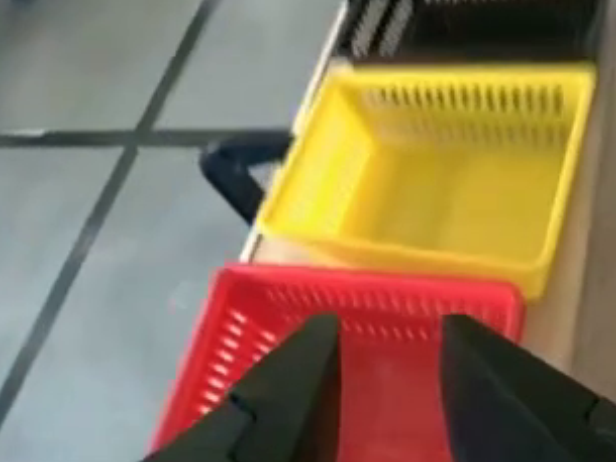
Is the red basket near (368, 418) out past 0.9 meters from the camera?
No
Length of the straight line joining the red basket near (368, 418) and point (11, 138)? [m] Digits only.
2.19
Say whether point (43, 392) is located less than 4 meters from the camera that shot this.
Yes
Depth estimate for point (11, 138), please. [m] Digits only.
2.24
Camera-to-point (269, 69) range? [m] Digits only.
1.82
What's the z-distance of point (441, 35) from the camera? [m] Digits only.
0.49
What's the z-distance of point (174, 277) from the camera? [m] Digits only.
1.58
Distance of point (89, 1) from the lens? [m] Digits only.
2.54
